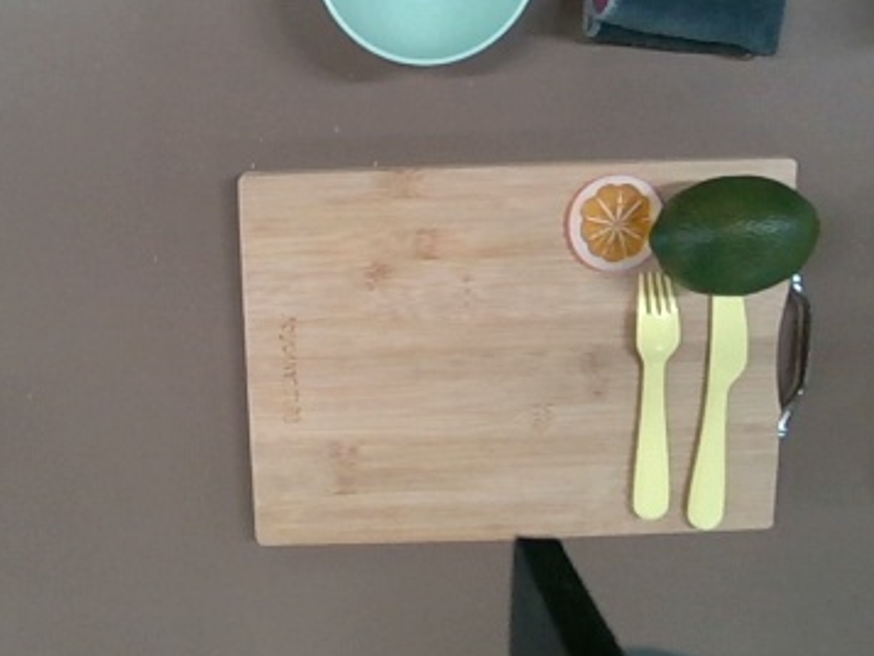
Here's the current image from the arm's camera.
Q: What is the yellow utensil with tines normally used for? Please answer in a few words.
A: Picking up and eating food.
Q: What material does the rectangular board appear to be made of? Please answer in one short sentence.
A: The board appears to be made of wood, possibly bamboo.
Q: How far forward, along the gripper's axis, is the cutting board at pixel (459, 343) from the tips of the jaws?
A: 408 mm forward.
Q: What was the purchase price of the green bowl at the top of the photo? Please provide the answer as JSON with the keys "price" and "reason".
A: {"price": null, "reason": "The price of the bowl cannot be determined from the photo."}
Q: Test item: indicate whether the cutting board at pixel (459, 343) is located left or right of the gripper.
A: Right.
